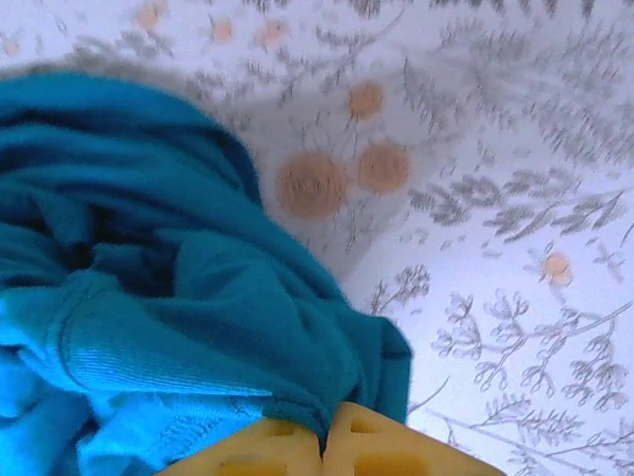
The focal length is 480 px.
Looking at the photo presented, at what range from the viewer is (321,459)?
69mm

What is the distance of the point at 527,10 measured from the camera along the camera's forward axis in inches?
10.12

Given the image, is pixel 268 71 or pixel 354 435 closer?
pixel 354 435

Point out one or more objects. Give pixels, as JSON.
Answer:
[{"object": "t-shirt", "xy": [153, 310]}]

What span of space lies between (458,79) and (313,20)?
0.088m

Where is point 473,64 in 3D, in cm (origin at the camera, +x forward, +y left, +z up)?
(25.9, -8.5, 9.4)

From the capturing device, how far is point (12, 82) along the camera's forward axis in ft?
0.882

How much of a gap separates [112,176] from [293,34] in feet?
0.422

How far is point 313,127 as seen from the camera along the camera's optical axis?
0.878 ft

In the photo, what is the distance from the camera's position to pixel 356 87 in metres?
0.266

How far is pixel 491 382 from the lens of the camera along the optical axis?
0.248 m

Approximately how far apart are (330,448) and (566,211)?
0.730ft

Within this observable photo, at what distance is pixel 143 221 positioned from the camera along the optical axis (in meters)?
0.223

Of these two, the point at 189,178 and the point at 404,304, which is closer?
the point at 189,178

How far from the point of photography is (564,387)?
0.798 feet

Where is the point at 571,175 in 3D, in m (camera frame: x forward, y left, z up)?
(0.249, -0.133, 0.033)

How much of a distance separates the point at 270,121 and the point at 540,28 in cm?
15.4

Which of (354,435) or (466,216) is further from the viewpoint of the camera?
(466,216)
